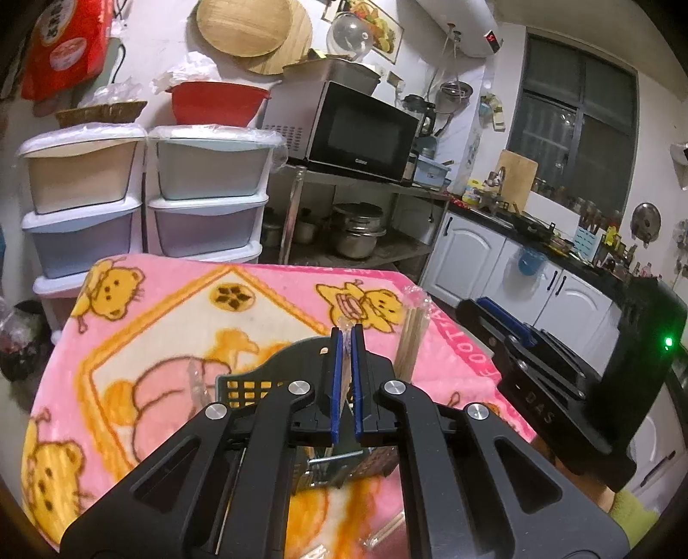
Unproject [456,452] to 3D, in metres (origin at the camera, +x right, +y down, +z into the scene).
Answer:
(0.034, 0.054, 0.061)

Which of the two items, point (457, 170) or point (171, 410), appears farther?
point (457, 170)

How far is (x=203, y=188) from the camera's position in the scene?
21.58 inches

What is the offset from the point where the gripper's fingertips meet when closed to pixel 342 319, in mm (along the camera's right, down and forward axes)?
(-2, 50, 366)

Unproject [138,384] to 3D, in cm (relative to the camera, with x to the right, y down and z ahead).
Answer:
(-26.3, 14.2, 24.2)

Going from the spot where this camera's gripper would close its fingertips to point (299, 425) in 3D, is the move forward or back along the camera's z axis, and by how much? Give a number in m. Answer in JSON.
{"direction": "back", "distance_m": 0.063}

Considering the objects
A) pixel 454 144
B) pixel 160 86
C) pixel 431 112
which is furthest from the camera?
pixel 454 144

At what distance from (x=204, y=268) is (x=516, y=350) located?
1.869 feet

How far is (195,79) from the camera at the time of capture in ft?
1.489

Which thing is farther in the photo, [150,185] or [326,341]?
[150,185]

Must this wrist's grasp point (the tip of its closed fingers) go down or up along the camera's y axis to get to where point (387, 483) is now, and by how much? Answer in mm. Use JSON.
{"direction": "down", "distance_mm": 202}

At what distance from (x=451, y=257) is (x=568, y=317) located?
0.875 metres

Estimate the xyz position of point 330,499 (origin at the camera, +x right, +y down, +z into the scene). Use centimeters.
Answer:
(-1.3, 23.3, 20.0)

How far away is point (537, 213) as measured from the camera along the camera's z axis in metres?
1.573

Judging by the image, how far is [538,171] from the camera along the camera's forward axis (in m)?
1.613

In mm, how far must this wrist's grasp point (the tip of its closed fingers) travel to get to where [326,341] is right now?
70

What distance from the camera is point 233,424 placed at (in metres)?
0.064

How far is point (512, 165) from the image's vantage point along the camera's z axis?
1606 mm

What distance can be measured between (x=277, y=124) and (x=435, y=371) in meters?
0.859

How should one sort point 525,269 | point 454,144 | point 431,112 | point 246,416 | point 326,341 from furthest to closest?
point 454,144, point 525,269, point 431,112, point 326,341, point 246,416

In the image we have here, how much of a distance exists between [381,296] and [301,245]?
0.579 m

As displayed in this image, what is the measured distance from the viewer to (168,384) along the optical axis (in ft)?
0.867

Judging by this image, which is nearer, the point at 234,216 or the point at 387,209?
the point at 234,216

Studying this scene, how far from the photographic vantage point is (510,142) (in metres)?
1.629

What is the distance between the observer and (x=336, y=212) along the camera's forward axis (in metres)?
1.076

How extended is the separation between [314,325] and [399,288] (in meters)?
0.302

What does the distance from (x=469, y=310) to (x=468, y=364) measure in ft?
1.193
